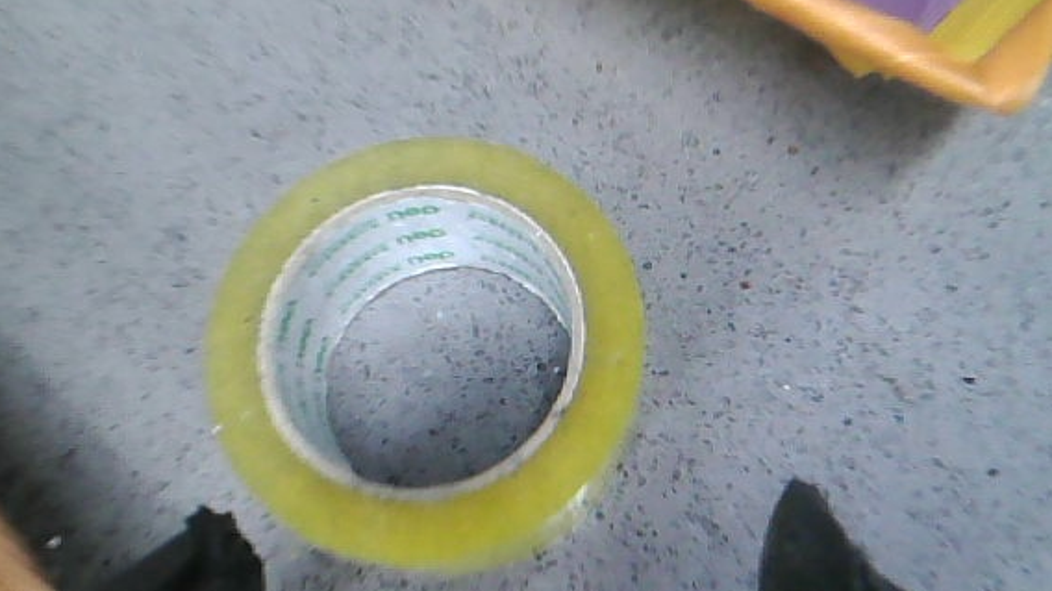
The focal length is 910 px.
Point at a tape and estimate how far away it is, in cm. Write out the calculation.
Pixel: (399, 212)
Edges: (208, 328), (639, 376)
Size in the image = √((639 − 208)² + (376 − 328)²) = 434 px
Actual size ≈ 10.9 cm
Depth = focal length × actual size / size in the image = 910 × 10.9 / 434 = 22.9 cm
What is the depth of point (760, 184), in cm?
27.9
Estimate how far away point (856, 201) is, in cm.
27.5
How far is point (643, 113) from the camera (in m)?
0.29
